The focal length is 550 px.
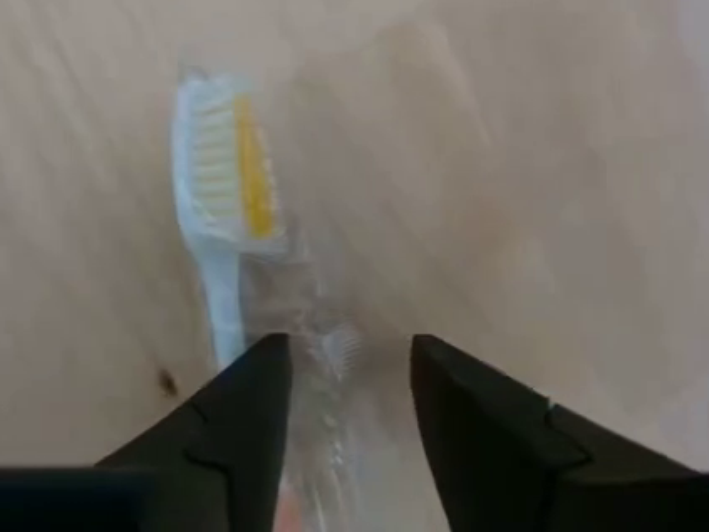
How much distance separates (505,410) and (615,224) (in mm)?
56

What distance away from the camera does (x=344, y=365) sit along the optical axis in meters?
0.103

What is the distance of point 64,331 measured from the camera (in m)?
0.090

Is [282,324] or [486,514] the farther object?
[282,324]

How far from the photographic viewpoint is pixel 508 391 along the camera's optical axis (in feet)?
0.266

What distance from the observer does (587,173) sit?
0.360 feet

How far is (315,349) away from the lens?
0.102 meters

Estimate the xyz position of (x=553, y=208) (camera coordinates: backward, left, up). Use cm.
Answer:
(-10.9, -3.8, 1.1)

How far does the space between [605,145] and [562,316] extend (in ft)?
0.112

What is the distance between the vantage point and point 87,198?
89mm

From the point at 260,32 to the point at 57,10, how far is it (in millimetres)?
34

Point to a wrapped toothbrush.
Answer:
(230, 210)

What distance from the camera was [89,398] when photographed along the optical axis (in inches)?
3.66

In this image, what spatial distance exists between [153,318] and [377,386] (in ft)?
0.145

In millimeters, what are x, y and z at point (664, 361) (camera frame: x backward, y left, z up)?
(-119, -64, -20)

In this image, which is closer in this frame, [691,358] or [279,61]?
[279,61]

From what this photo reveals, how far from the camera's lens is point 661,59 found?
11.0 centimetres

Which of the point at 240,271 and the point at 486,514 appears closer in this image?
the point at 486,514
